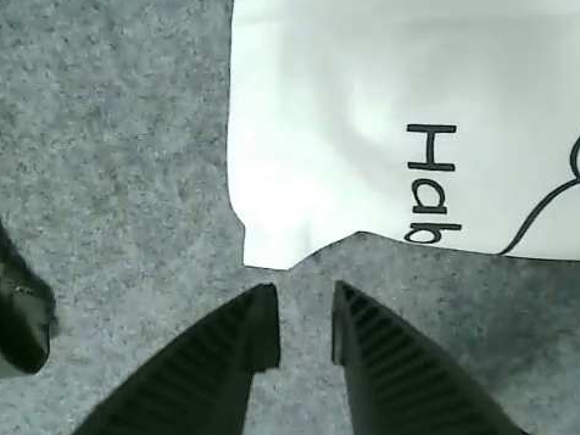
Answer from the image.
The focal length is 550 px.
Q: Which one is more in the foreground, the white shirt @ (473, 62) or the spot at pixel (33, 224)?
A: Of the white shirt @ (473, 62) and the spot at pixel (33, 224), the camera is closer to the white shirt @ (473, 62).
Q: ok so the spot at pixel (542, 151) and the spot at pixel (474, 375), which one is further away from the camera in this shot
A: Of the pair the spot at pixel (542, 151) and the spot at pixel (474, 375), the one farther out is the spot at pixel (474, 375).
Q: Give an estimate of the distance between the white shirt @ (473, 62) and the spot at pixel (542, 151). No need to be exact.
A: The real-world distance between the white shirt @ (473, 62) and the spot at pixel (542, 151) is approximately 0.04 m.
Q: What distance is the spot at pixel (126, 121) from the camera at? No need to be exact.
A: From where the picture was taken, the spot at pixel (126, 121) is about 0.21 m away.
Q: Say how far the spot at pixel (33, 224) is from the spot at pixel (474, 375). No need to be exact.
A: Between the spot at pixel (33, 224) and the spot at pixel (474, 375), the distance is 0.20 m.
Q: how far away is the spot at pixel (126, 121) from the spot at pixel (440, 174)
No need to be exact.
A: Measured in 3D, the distance from the spot at pixel (440, 174) to the spot at pixel (126, 121) is 0.12 m.
